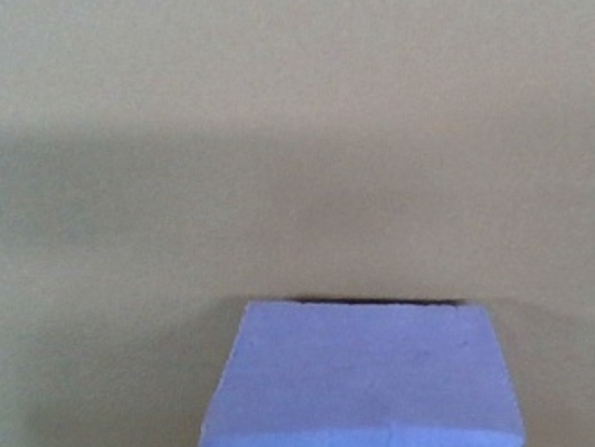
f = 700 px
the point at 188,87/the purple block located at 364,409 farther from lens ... the point at 188,87
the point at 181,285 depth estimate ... 20 cm
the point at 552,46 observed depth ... 16 cm
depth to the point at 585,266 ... 18 cm
